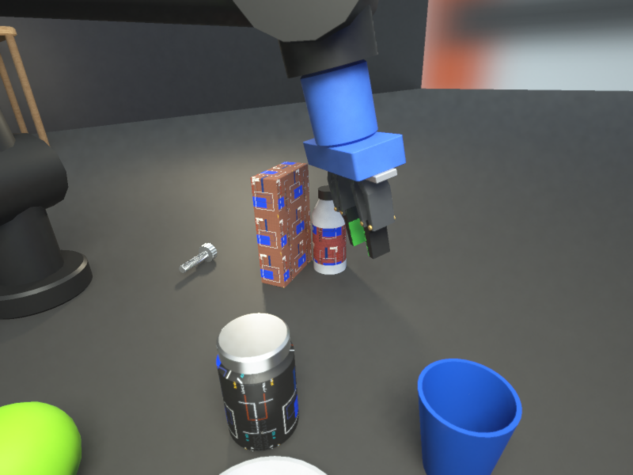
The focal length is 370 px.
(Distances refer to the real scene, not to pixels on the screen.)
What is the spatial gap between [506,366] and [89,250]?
2.181 feet

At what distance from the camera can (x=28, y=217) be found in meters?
0.469

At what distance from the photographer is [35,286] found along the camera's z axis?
47.8cm

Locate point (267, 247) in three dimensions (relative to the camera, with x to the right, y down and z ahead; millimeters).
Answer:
(-68, 14, 504)

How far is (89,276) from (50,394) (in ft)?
0.717

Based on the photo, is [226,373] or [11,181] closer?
[226,373]

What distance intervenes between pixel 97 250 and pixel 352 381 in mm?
525

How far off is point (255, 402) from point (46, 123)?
2.430 metres

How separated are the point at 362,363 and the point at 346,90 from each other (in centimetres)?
26.6

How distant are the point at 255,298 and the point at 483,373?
30.8 cm

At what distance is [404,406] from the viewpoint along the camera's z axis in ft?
1.095

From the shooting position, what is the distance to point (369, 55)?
0.293 m

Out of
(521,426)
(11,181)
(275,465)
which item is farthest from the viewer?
(11,181)

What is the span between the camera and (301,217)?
534 millimetres

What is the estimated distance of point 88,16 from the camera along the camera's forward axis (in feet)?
1.097

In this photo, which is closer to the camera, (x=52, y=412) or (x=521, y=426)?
(x=52, y=412)

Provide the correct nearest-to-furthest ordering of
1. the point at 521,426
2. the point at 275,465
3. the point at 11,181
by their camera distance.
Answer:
the point at 275,465 < the point at 521,426 < the point at 11,181

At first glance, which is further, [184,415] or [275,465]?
[184,415]

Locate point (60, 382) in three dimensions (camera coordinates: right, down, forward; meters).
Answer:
(-0.259, 0.147, 0.372)

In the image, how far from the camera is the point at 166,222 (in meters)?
0.761

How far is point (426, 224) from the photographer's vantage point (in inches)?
28.03

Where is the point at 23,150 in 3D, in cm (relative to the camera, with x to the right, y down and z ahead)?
(-36.7, -10.9, 46.0)

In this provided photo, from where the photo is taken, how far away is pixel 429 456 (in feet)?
0.858
